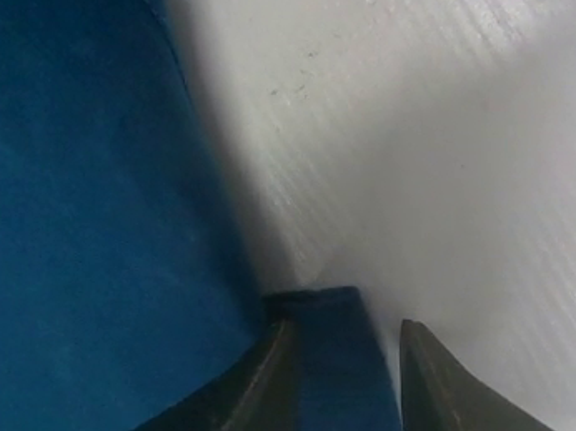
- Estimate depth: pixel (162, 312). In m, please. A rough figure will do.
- 0.17 m.
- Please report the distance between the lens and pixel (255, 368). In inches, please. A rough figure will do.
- 4 in.
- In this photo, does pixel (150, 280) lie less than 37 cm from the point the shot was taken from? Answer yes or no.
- Yes.
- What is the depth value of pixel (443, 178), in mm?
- 136 mm.
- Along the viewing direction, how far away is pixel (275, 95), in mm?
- 147 mm.
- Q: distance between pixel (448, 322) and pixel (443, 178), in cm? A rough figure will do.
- 3 cm.
